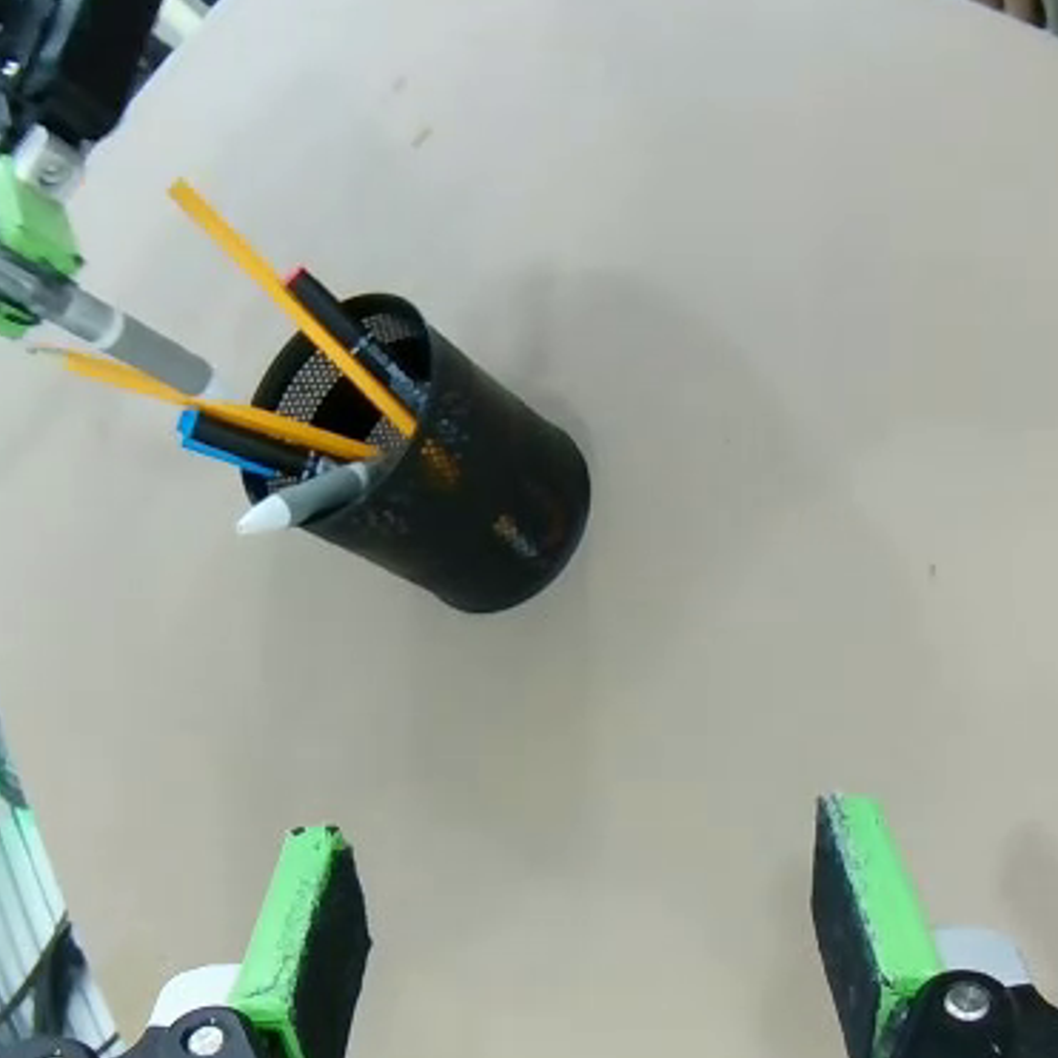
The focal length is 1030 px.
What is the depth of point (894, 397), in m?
0.33
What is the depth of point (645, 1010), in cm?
31.5
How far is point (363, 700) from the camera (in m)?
0.41
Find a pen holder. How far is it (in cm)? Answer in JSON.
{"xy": [471, 511], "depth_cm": 33.0}
